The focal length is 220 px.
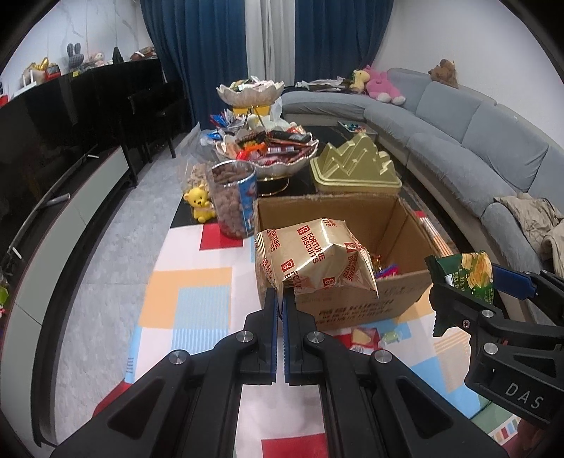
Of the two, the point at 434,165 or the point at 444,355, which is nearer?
the point at 444,355

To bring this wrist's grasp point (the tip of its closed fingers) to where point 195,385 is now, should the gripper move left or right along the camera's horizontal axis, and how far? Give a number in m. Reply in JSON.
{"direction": "left", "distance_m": 0.031}

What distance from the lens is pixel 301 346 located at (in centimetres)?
7.8

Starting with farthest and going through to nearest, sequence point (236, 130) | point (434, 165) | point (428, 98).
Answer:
point (428, 98), point (434, 165), point (236, 130)

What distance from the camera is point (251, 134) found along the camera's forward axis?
2.011ft

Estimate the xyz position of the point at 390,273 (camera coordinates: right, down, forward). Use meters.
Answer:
(0.187, 0.058, 0.330)

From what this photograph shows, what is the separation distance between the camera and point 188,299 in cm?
36.0

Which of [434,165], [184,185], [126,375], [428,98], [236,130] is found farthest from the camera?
[428,98]

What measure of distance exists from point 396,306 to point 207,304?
1.010ft

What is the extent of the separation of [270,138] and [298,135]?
0.078 metres

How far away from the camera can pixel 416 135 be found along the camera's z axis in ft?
3.393

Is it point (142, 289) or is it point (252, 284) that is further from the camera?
point (142, 289)

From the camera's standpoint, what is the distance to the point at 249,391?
0.831 feet

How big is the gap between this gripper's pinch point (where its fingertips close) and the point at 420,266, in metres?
0.249

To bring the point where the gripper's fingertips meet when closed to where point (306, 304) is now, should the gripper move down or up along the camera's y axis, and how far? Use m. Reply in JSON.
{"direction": "down", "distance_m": 0.035}

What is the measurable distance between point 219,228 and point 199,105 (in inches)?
93.76

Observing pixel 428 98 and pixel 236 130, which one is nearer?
pixel 236 130

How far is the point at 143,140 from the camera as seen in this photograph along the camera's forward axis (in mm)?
1537

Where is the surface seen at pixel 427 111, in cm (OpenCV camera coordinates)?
(136.0, -118.3, 138.8)

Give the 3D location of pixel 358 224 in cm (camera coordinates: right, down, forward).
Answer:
(13.3, -2.5, 34.8)

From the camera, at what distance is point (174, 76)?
180.2cm

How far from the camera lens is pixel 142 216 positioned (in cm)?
119.3

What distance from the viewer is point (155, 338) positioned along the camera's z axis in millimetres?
304

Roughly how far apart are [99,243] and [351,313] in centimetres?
146.7

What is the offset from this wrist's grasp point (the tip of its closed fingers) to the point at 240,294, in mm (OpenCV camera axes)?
(-68, 62, 239)

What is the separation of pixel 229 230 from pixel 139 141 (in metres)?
1.753

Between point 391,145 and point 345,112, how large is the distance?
0.561 metres
